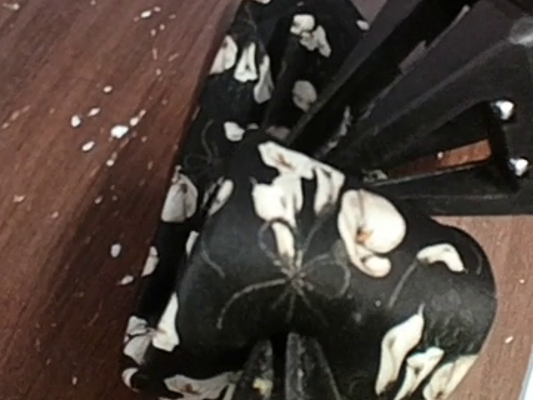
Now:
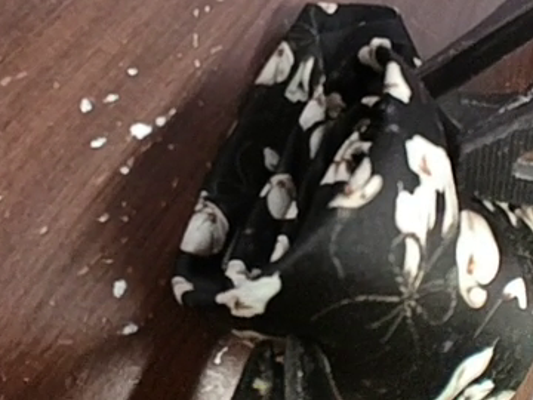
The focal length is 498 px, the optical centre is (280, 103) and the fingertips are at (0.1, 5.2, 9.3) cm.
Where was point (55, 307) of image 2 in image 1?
[70, 269]
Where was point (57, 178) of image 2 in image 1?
[61, 177]
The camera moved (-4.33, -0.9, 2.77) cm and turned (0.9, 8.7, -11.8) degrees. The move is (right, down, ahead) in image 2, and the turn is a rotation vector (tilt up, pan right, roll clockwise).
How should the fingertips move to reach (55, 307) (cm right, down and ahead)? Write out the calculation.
In image 1: (70, 269)
Lens distortion: large, but it has little effect on this depth
Corrected for the turn = (70, 269) rotated by (-0.9, -8.7, 11.8) degrees = (-61, 233)
Parallax in x = -61 - 55 = -116 px
Pixels from centre = -61 - 280 = -341 px
Depth = (focal length * move right - pixels from centre * move ahead) / parallax = (498 * (-4.33) - (-341) * 2.77) / (-116) = (-2156.34 - (-944.57)) / (-116) = -1211.77 / (-116) = 10.4 cm
Right of the camera ~ -5.3 cm
Down from the camera ~ 4.9 cm
From the fingertips = (right, down, depth) - fingertips = (-5.3, 4.9, 10.4) - (0.1, 5.2, 9.3) = (-5.4, -0.3, 1.1) cm
Is that point where the fingertips would close? no
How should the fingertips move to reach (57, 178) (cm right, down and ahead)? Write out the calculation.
In image 1: (61, 177)
Lens distortion: too large to triangulate
Depth ~ 10.8 cm
Right of the camera ~ -5.2 cm
Down from the camera ~ 1.8 cm
From the fingertips = (right, down, depth) - fingertips = (-5.2, 1.8, 10.8) - (0.1, 5.2, 9.3) = (-5.3, -3.4, 1.5) cm
Is that point where the fingertips would close? no
